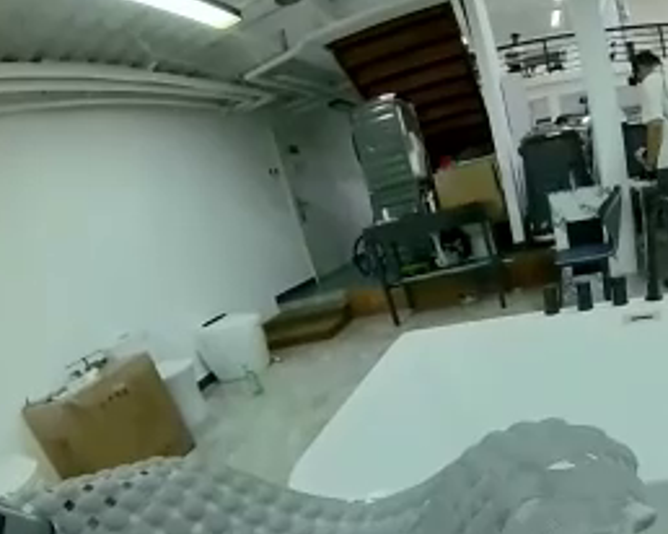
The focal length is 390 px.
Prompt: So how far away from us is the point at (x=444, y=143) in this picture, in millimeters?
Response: Approx. 4287 mm.

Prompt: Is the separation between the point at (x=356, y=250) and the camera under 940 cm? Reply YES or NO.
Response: YES.

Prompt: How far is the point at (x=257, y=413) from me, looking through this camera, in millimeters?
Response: Approx. 2553 mm.

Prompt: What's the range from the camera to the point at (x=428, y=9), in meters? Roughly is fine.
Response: Approx. 3.46 m.

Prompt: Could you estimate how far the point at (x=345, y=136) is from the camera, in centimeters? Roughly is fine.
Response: Approx. 511 cm.

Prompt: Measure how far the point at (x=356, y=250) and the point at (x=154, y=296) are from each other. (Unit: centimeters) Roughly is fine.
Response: Approx. 240 cm.

